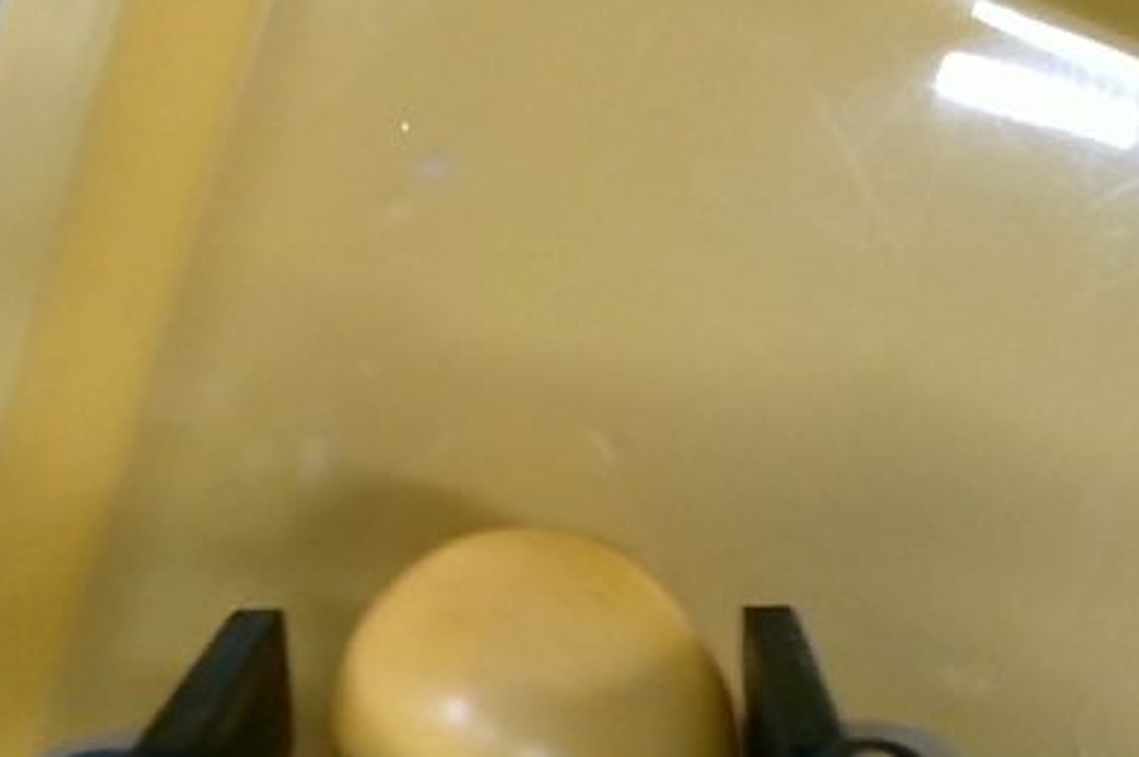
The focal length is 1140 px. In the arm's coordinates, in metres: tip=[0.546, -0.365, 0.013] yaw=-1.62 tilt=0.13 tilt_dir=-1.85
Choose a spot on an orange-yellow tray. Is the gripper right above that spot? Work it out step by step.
Orange-yellow tray: at (873, 385)
Spot straight below the gripper: (516, 709)
Offset right in the picture ≈ 0.060 m
Offset up in the picture ≈ 0.042 m
Picture right, in the arm's axes = (cos(yaw), sin(yaw)) = (cos(-1.62), sin(-1.62)) = (-0.049, -0.999)
Picture up, in the arm's axes = (-sin(yaw), cos(yaw)) = (0.999, -0.049)
Move = offset right · picture right + offset up · picture up = 0.060 · (-0.049, -0.999) + 0.042 · (0.999, -0.049) = (0.039, -0.062) m
New position = tip + move = (0.546, -0.365) + (0.039, -0.062) = (0.585, -0.427) m
Length of the move = √(0.039² + (-0.062)²) = 0.073 m
Lined up (within 0.02 m)? 0.073 ≥ 0.02, so no
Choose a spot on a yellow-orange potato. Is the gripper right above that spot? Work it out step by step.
Yellow-orange potato: at (529, 723)
Spot straight below the gripper: (516, 709)
Offset right in the picture ≈ -0.001 m
Offset up in the picture ≈ 0.016 m
Picture right, in the arm's axes = (cos(yaw), sin(yaw)) = (cos(-1.62), sin(-1.62)) = (-0.049, -0.999)
Picture up, in the arm's axes = (-sin(yaw), cos(yaw)) = (0.999, -0.049)
Move = offset right · picture right + offset up · picture up = -0.001 · (-0.049, -0.999) + 0.016 · (0.999, -0.049) = (0.016, 0.000) m
New position = tip + move = (0.546, -0.365) + (0.016, 0.000) = (0.562, -0.365) m
Length of the move = √(0.016² + 0.000²) = 0.016 m
Lined up (within 0.02 m)? 0.016 < 0.02, so yes
